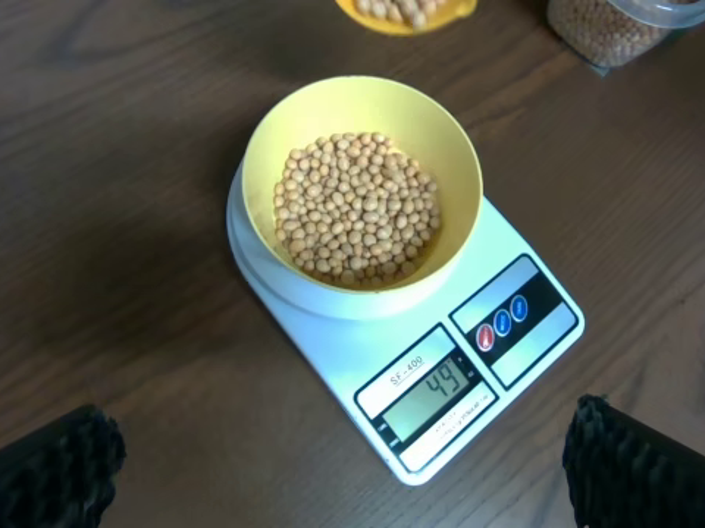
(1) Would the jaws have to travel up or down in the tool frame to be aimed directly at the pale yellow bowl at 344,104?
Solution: It's up.
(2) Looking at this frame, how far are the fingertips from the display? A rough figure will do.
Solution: About 188 millimeters.
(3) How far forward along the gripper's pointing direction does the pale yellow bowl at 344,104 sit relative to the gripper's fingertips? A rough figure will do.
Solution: The pale yellow bowl at 344,104: 208 millimeters.
